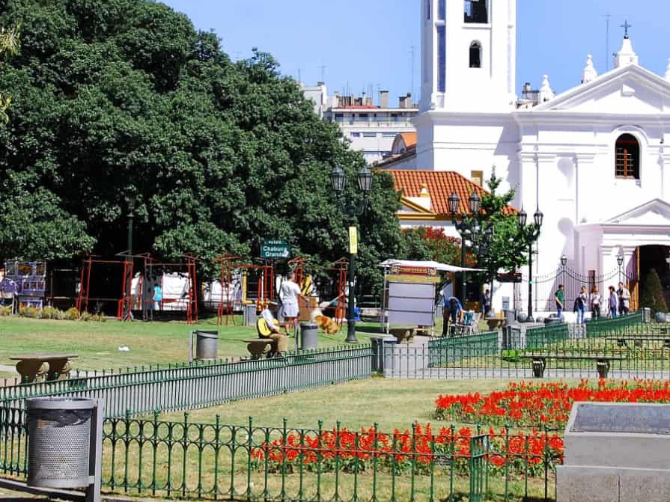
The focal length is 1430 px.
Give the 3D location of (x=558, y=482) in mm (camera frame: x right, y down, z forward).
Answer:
(1624, 1681, 10516)

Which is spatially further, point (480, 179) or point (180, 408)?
point (480, 179)

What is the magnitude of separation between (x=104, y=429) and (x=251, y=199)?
33.2m

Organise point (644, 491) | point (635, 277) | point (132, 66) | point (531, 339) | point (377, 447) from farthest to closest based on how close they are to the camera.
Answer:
point (635, 277) → point (132, 66) → point (531, 339) → point (377, 447) → point (644, 491)

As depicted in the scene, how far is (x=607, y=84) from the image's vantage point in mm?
69949

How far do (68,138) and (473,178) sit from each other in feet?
103

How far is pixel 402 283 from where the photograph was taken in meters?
34.6

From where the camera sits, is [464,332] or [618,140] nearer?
[464,332]

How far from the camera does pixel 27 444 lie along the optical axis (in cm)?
1226

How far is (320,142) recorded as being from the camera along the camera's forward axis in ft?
164

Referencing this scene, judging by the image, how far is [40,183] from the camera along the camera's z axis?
43194 mm

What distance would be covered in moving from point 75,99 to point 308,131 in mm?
9261

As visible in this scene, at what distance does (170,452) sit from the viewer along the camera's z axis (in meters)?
11.2

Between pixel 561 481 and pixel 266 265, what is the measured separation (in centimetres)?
3439

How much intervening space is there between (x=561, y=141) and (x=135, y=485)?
2351 inches

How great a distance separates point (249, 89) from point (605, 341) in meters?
19.5

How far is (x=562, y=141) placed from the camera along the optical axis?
7006 centimetres

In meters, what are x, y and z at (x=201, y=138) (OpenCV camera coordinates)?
(-4.04, -3.41, 43.47)

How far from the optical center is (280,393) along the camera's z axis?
20.8 m

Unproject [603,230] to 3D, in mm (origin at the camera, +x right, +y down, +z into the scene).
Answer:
(12509, -979, 66819)

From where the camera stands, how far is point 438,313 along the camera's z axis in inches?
1852

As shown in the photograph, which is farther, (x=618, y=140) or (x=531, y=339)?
(x=618, y=140)

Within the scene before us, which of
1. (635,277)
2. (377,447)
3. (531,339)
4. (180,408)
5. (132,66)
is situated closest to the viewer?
(377,447)
